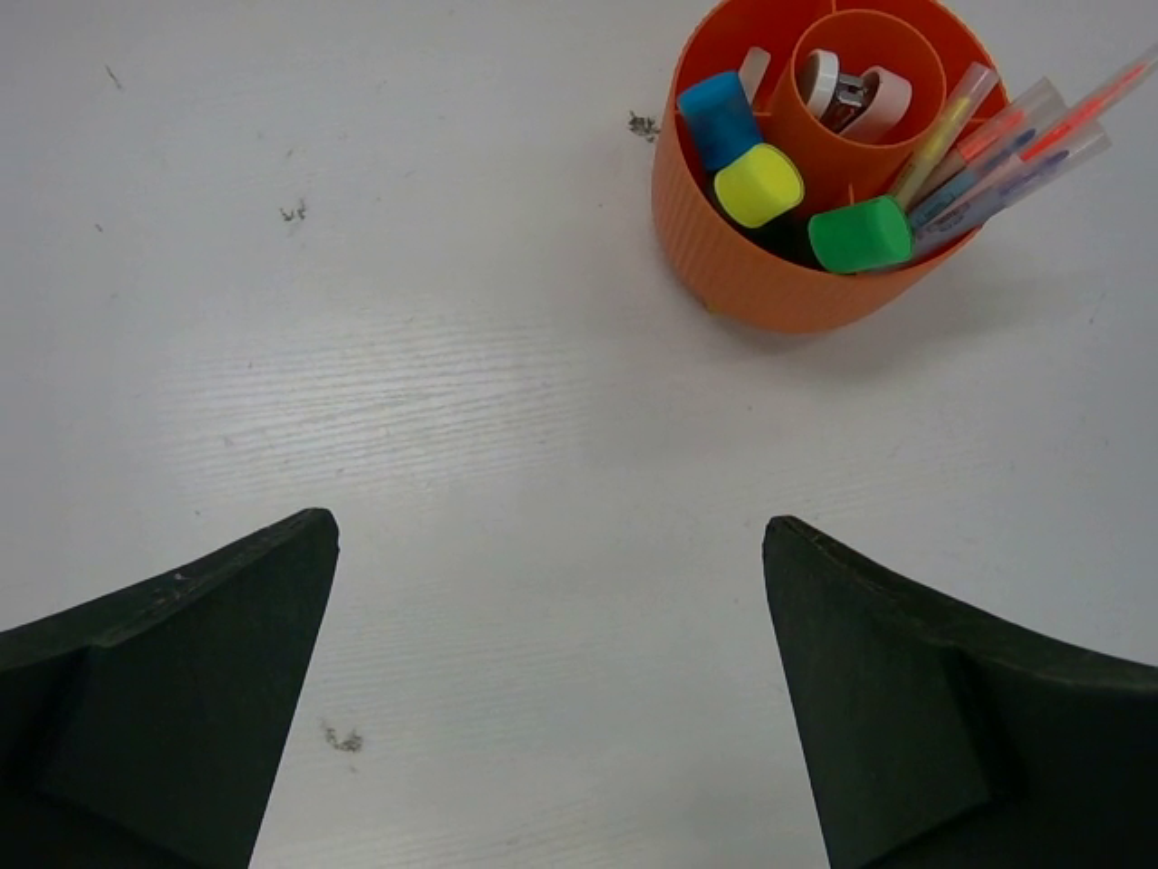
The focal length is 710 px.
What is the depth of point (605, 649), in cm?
34.3
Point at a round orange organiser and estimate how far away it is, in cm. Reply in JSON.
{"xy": [911, 37], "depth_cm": 28.0}
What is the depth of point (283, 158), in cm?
38.5
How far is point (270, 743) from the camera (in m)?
0.12
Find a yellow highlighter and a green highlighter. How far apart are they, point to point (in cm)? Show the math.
Yellow highlighter: pixel (979, 80), depth ~ 28.1 cm
Green highlighter: pixel (862, 236), depth ~ 26.2 cm
Offset in the image plane ~ 8.9 cm
Depth offset = 28.1 - 26.2 = 1.9 cm
Total distance = sqrt(offset in the image plane**2 + depth offset**2) = sqrt(8.9**2 + 1.9**2) = 9.1 cm
